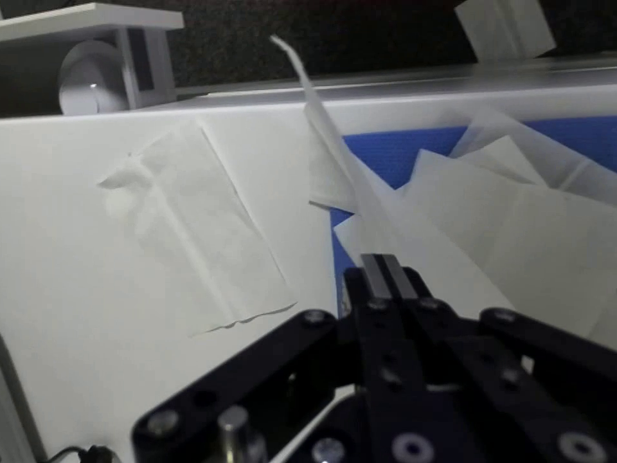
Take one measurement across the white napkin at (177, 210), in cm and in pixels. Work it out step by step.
Actual span ≈ 19.6 cm
Edge pixels: (143, 149), (238, 320)
Span in the image = √((238 − 143)² + (320 − 149)²) = 196 px
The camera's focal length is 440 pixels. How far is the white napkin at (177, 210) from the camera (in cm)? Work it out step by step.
Distance from the camera = focal length × actual span / span in the image = 440 × 19.6 / 196 = 44.0 cm
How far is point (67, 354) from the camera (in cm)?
59.6
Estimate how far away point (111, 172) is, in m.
0.452
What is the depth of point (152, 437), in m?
0.081
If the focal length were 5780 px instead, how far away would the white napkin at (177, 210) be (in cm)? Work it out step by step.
Distance from the camera = focal length × actual span / span in the image = 5780 × 19.6 / 196 = 578.0 cm
